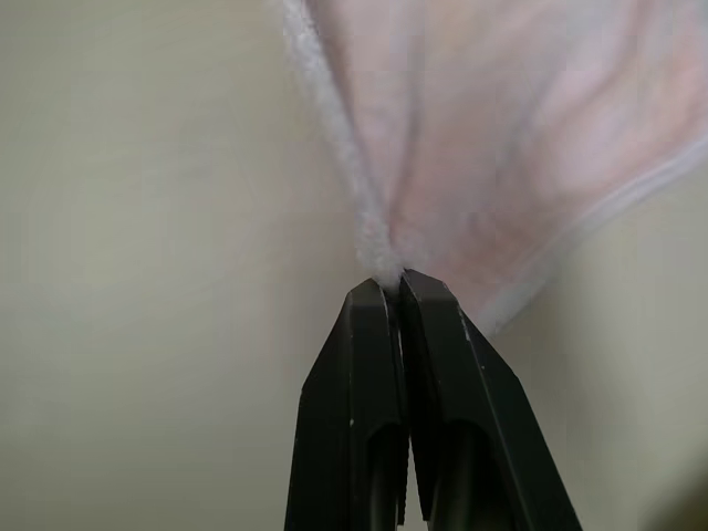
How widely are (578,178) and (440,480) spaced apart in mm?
116

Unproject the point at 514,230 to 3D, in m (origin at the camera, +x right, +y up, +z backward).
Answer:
(0.050, 0.010, -0.130)

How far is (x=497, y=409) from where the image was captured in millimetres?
60

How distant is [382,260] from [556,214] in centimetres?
6.5

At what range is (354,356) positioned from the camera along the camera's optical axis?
0.216 feet

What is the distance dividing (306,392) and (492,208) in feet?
0.285

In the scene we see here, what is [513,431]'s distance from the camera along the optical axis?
58 mm

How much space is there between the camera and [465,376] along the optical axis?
0.062m

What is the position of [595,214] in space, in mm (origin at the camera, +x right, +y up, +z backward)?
(80, 17, -140)

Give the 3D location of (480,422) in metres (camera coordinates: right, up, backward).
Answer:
(0.018, -0.021, -0.058)

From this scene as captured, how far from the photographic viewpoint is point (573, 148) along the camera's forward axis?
0.467ft

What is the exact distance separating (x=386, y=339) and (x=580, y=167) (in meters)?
0.110

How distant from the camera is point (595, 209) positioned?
0.461 ft

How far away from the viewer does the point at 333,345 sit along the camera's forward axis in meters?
0.073

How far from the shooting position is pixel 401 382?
6.7 centimetres

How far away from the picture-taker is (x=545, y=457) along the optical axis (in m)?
0.057

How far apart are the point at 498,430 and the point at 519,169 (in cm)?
9.8
